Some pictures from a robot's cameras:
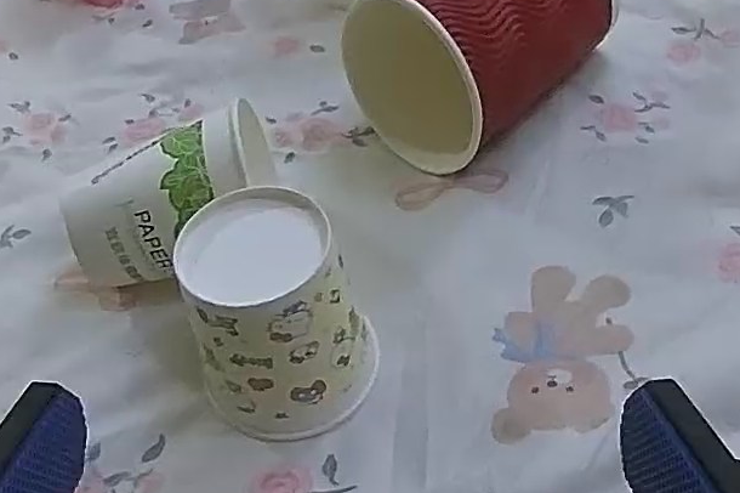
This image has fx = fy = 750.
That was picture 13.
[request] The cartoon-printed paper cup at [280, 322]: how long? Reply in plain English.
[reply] 90 mm, roughly.
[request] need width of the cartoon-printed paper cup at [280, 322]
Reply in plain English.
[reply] Maybe 52 mm.
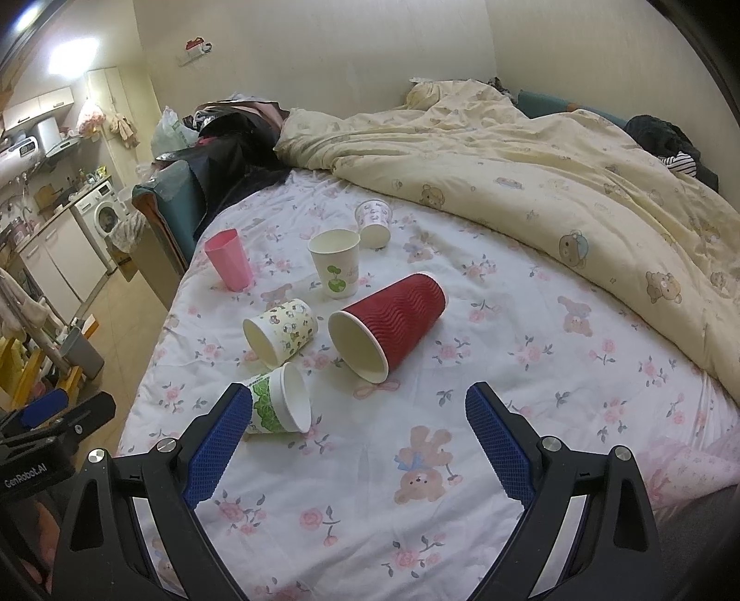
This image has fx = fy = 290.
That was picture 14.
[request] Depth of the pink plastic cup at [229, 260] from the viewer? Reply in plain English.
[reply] Around 420 mm.
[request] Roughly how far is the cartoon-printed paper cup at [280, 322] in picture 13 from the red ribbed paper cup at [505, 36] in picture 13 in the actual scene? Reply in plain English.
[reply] Around 157 mm, point to point.
